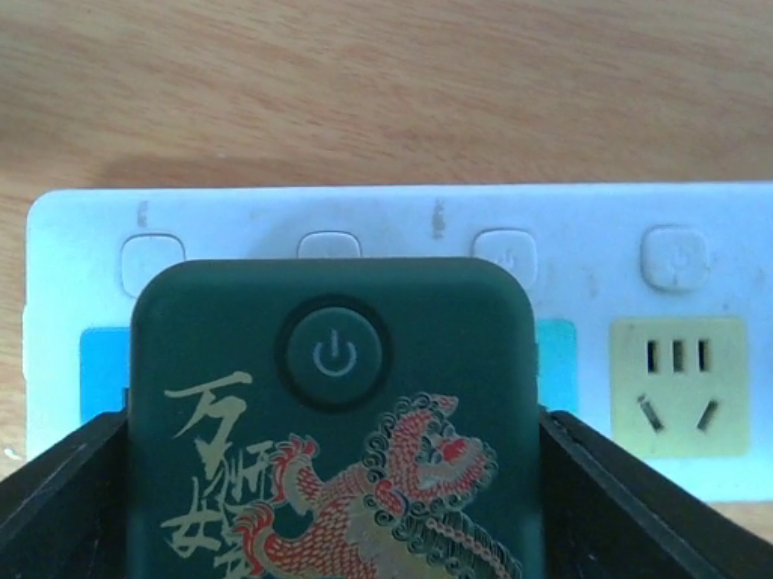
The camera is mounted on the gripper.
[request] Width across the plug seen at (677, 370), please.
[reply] 1.3 in
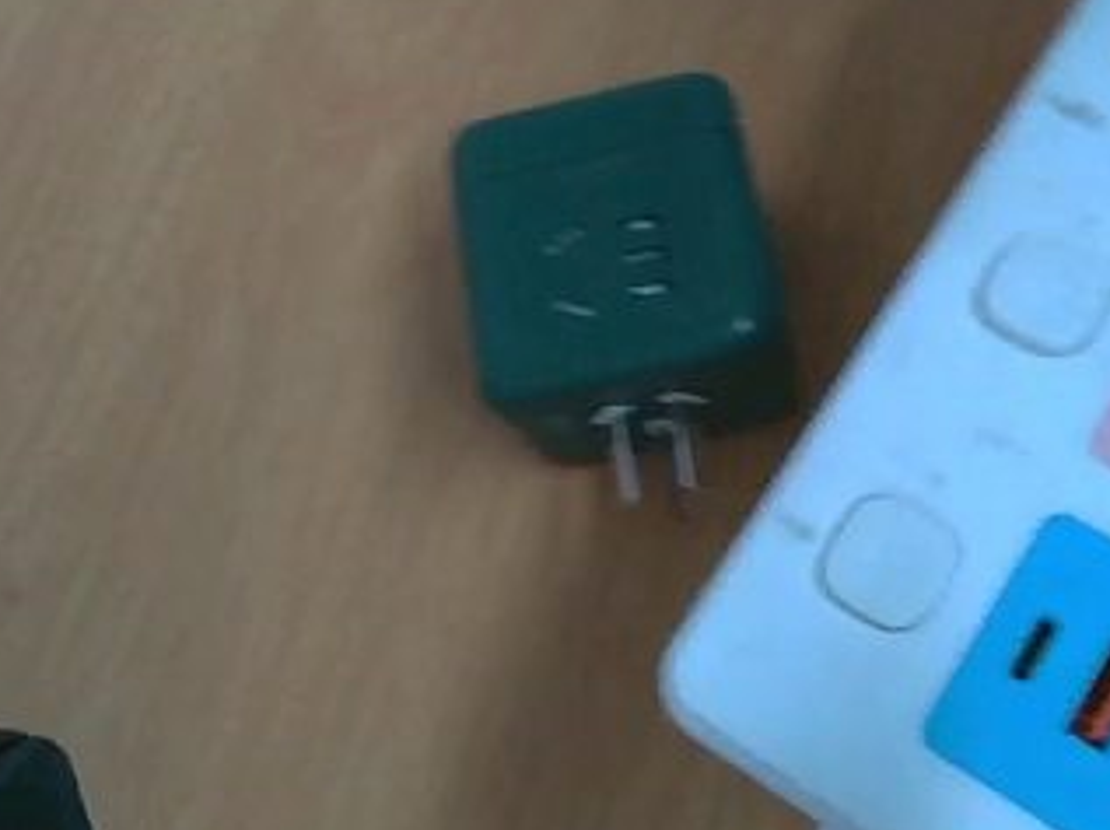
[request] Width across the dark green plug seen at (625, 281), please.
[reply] 2.2 in
